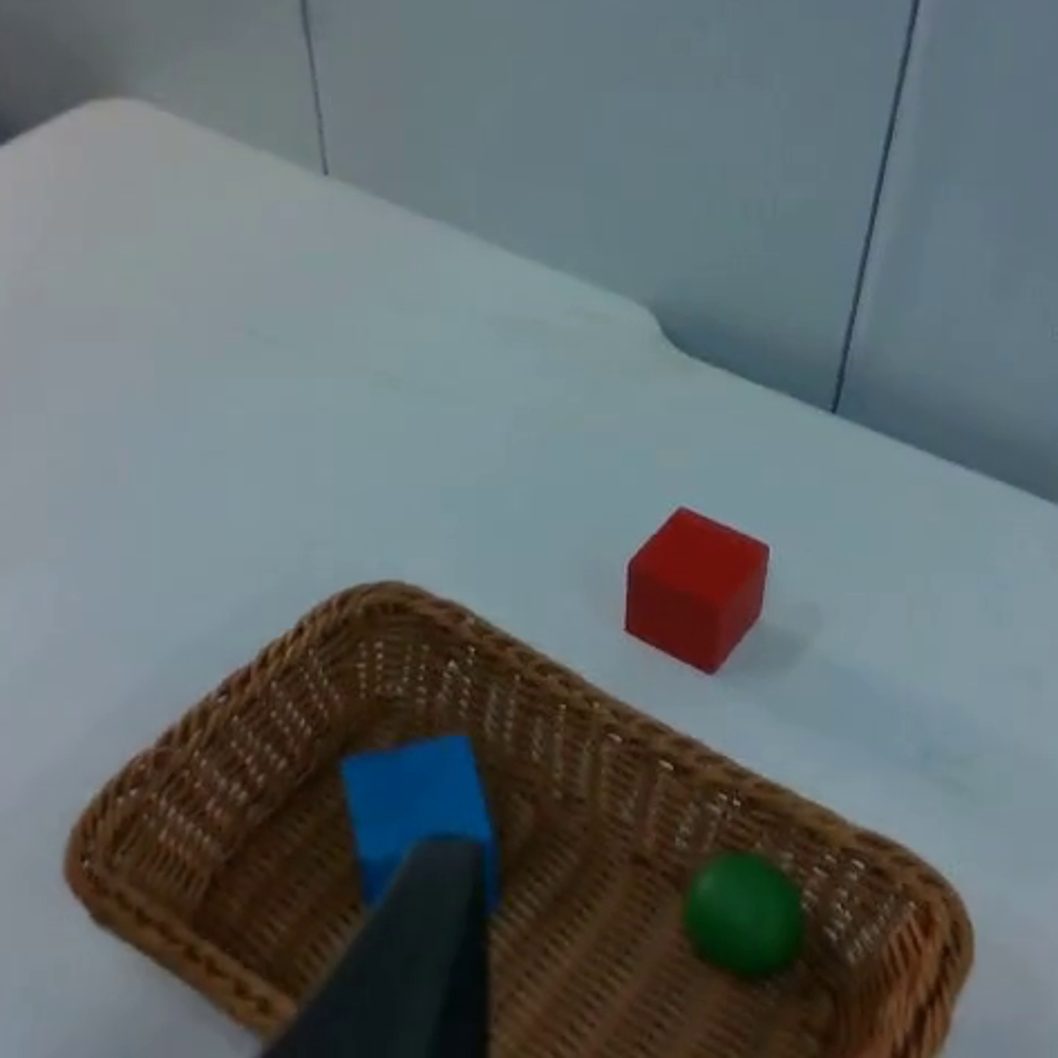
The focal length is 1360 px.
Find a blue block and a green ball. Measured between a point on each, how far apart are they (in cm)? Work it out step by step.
Blue block: pixel (417, 790), depth ~ 50.7 cm
Green ball: pixel (743, 918), depth ~ 49.5 cm
Difference across the image ~ 12.7 cm
Depth difference = 50.7 - 49.5 = 1.2 cm
Total distance = sqrt(difference across the image**2 + depth difference**2) = sqrt(12.7**2 + 1.2**2) = 12.8 cm
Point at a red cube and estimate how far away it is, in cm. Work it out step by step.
Location: (698, 575)
Opposite edges: (664, 649), (725, 527)
Size in pixels = sqrt((725 - 664)**2 + (649 - 527)**2) = 136 px
Real size ~ 6.4 cm
Depth = focal length * real size / size in pixels = 1360 * 6.4 / 136 = 64.0 cm
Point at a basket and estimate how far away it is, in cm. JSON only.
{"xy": [213, 855], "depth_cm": 54.0}
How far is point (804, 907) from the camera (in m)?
0.517
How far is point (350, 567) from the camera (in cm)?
68.3
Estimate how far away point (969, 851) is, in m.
0.568
